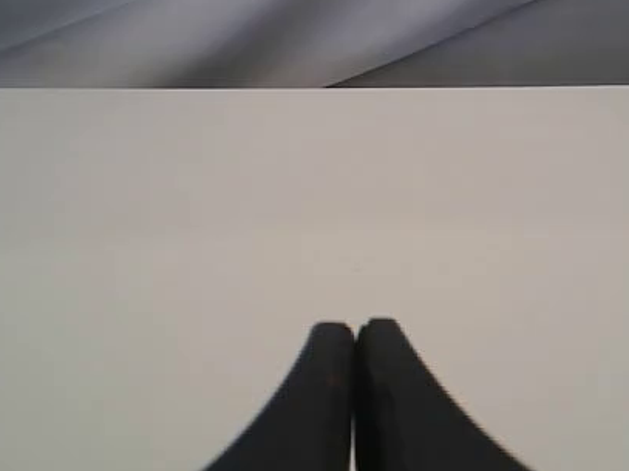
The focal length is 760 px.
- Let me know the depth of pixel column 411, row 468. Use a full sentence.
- The photo places pixel column 411, row 468 at a depth of 0.075m.
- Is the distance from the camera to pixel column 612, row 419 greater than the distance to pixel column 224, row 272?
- nope
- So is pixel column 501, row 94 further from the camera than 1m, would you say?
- nope
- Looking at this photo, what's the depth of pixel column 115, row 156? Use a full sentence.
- The range from the camera to pixel column 115, row 156 is 0.587m.
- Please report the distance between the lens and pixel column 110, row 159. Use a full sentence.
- In this image, the depth of pixel column 110, row 159 is roughly 0.583m.
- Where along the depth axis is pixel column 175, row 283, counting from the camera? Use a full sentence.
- The range from the camera to pixel column 175, row 283 is 0.452m.
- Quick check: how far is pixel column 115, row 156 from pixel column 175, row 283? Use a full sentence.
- Measured point to point, pixel column 115, row 156 and pixel column 175, row 283 are 0.176m apart.
